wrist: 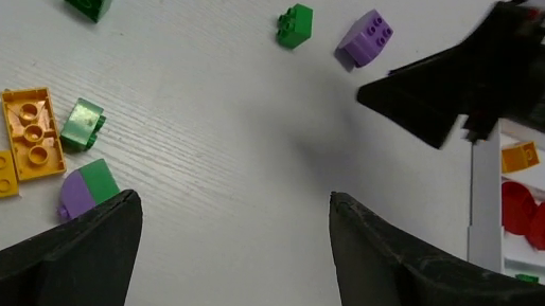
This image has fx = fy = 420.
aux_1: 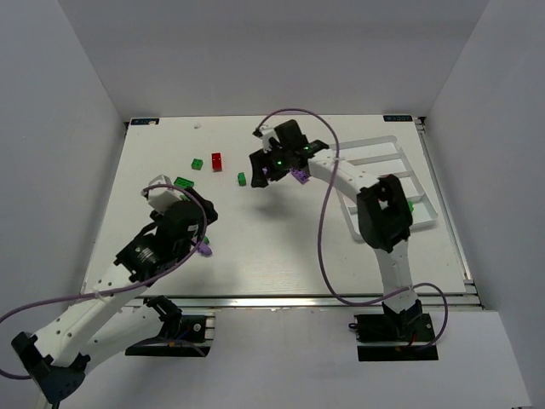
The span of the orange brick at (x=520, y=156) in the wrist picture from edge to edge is 34 millimeters.
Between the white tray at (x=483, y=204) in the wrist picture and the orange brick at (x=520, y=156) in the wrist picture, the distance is 81 millimeters.
